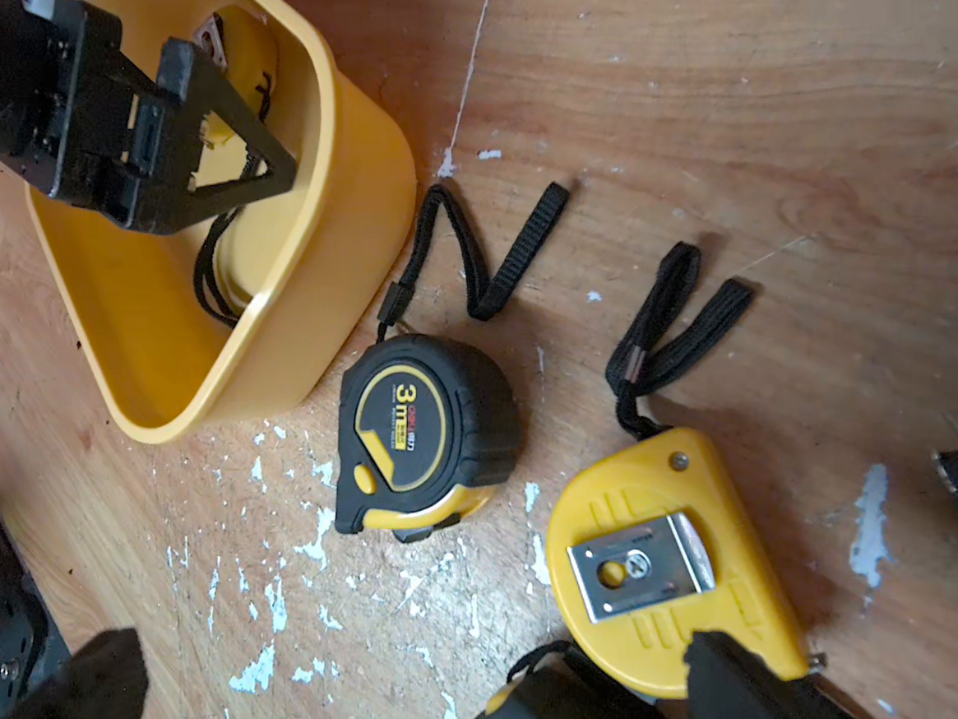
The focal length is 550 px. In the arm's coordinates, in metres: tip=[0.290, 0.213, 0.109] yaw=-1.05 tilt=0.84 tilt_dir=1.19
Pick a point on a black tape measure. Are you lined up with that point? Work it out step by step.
Black tape measure: at (431, 422)
Going straight down, the gripper lands at: (572, 586)
Gap right in the picture ≈ -0.041 m
Gap up in the picture ≈ 0.043 m
Picture right, in the arm's axes = (cos(yaw), sin(yaw)) = (cos(-1.05), sin(-1.05)) = (0.498, -0.867)
Picture up, in the arm's axes = (-sin(yaw), cos(yaw)) = (0.867, 0.498)
Move = gap right * picture right + gap up * picture up = -0.041 * (0.498, -0.867) + 0.043 * (0.867, 0.498) = (0.017, 0.057) m
Goal = tip + move = (0.290, 0.213) + (0.017, 0.057) = (0.307, 0.270) m
Length of the move = sqrt(0.017^2 + 0.057^2) = 0.059 m
Lined up (within 0.02 m)? 0.059 >= 0.02, so no
